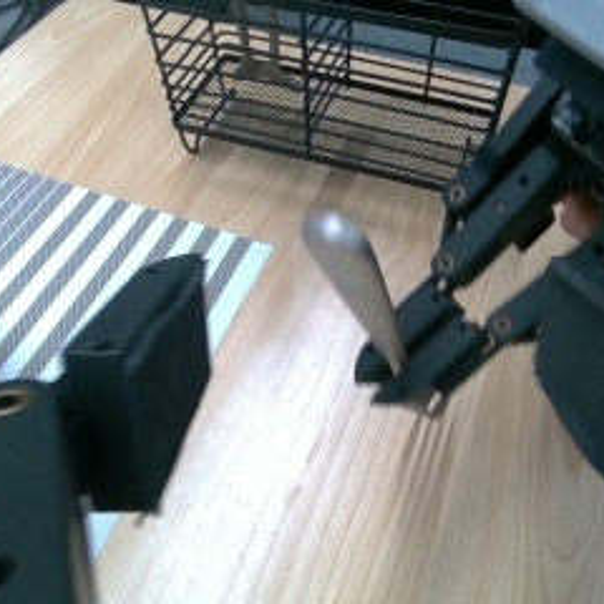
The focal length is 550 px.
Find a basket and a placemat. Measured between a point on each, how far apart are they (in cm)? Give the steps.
Basket: pixel (403, 122), depth ≈ 39.9 cm
Placemat: pixel (11, 247), depth ≈ 34.1 cm
Gap across the image ≈ 27.1 cm
Depth gap = 39.9 − 34.1 = 5.8 cm
Straight-line distance = √(gap across the image² + depth gap²) = √(27.1² + 5.8²) = 27.7 cm
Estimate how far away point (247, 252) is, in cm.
33.7
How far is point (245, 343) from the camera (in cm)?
30.3
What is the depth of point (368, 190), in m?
0.37
